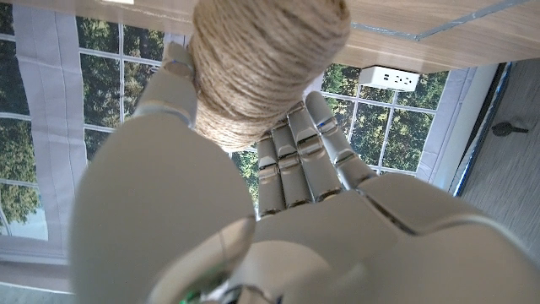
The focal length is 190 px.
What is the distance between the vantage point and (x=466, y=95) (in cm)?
61.5

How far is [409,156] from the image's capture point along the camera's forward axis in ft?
2.19

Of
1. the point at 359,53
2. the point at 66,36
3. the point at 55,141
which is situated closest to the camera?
the point at 359,53

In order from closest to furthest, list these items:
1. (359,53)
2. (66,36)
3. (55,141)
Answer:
(359,53) < (66,36) < (55,141)

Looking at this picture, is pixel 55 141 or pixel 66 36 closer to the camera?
pixel 66 36

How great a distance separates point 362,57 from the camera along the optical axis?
492mm

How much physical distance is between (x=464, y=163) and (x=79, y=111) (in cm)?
128.4

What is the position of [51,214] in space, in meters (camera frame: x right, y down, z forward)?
(-0.735, 0.182, 0.646)

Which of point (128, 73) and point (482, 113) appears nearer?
point (128, 73)

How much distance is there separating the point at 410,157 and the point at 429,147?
0.07 metres

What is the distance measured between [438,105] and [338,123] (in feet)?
1.08

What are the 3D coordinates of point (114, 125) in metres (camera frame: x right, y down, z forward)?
(-0.468, -0.090, 0.581)

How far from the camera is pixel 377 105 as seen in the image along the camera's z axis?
0.64 m

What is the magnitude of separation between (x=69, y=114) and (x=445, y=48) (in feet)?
3.17

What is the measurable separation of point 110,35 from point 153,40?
0.385 feet

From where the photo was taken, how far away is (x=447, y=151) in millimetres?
660

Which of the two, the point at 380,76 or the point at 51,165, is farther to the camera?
the point at 51,165

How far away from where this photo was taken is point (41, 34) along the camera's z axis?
0.52 m

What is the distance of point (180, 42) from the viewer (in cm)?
54.3

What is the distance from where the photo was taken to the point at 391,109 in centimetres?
64.1

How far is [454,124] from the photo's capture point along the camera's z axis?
638mm

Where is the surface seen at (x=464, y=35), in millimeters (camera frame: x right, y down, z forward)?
(316, -179, 299)

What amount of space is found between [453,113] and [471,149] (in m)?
0.14
